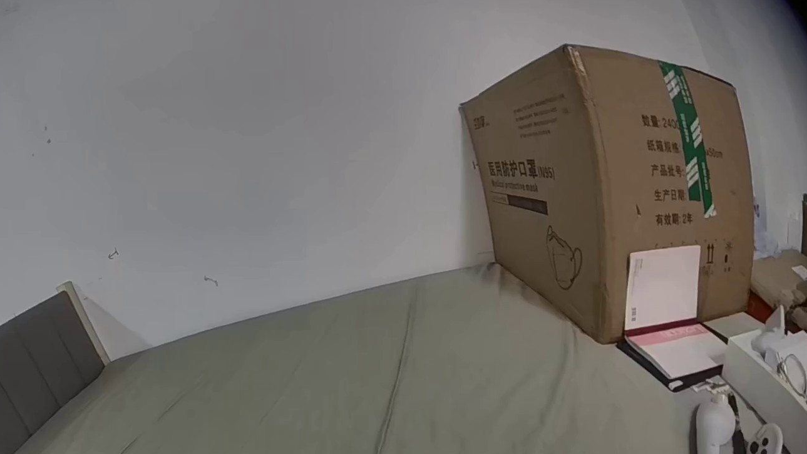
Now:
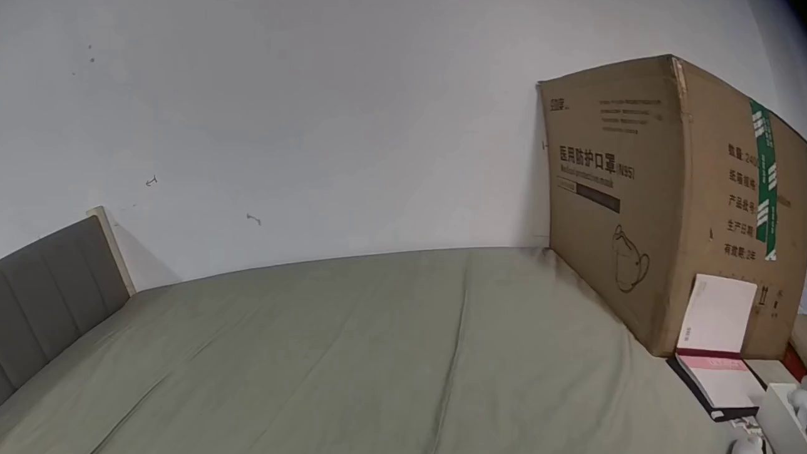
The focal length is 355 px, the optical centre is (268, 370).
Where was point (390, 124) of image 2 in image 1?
[325, 172]
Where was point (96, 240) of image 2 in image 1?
[68, 314]
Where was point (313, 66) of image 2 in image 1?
[247, 128]
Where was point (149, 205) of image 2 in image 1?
[113, 277]
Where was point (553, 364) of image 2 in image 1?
[494, 374]
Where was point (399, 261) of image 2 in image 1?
[349, 301]
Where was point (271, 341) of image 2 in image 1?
[230, 394]
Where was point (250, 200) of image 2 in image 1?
[205, 262]
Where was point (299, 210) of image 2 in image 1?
[251, 266]
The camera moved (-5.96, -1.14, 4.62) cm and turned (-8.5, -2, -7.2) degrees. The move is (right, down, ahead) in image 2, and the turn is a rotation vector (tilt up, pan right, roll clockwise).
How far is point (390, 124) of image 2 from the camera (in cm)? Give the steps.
Same point in image 1: (325, 172)
Lens distortion: too large to triangulate
Estimated depth ≈ 79.5 cm
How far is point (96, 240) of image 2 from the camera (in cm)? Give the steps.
Same point in image 1: (68, 314)
Lens distortion: too large to triangulate
Estimated depth ≈ 116.7 cm
